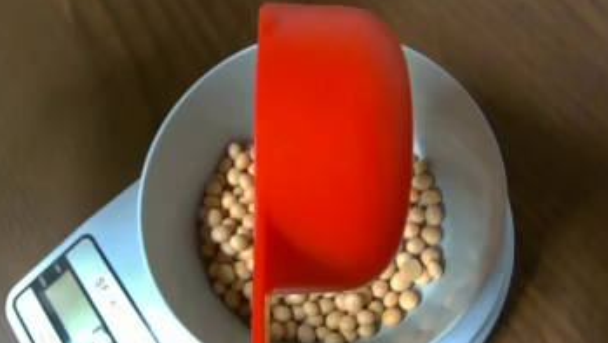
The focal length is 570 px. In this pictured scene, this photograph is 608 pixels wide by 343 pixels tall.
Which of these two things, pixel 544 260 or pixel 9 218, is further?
pixel 9 218

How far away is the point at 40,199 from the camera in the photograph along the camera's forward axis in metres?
0.29

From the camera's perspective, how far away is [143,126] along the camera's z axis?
0.30 meters

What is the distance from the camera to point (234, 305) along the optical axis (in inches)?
8.17

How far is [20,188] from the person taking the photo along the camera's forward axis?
0.30 metres

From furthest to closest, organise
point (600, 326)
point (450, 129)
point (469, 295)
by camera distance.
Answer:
point (600, 326) > point (450, 129) > point (469, 295)

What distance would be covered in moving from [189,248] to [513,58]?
177 mm

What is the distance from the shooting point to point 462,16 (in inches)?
11.43

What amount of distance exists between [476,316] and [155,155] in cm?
12.9

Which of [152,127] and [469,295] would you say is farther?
[152,127]

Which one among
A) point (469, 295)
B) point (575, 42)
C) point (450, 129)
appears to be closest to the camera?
point (469, 295)

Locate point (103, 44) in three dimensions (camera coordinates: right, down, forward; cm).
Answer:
(-11.4, -7.2, 31.8)

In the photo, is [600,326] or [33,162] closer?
[600,326]

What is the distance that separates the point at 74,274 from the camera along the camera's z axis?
25.5 cm

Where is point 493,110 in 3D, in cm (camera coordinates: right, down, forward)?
(8.7, -2.7, 27.3)

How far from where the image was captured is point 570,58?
275 millimetres

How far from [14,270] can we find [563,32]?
0.30 m

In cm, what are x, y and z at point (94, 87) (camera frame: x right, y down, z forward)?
(-11.6, -4.6, 31.0)

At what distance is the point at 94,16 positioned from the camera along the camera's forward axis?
1.066 ft

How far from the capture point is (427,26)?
29.1 centimetres

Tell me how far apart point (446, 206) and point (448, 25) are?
0.381 ft

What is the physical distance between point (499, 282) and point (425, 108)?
7.0 centimetres
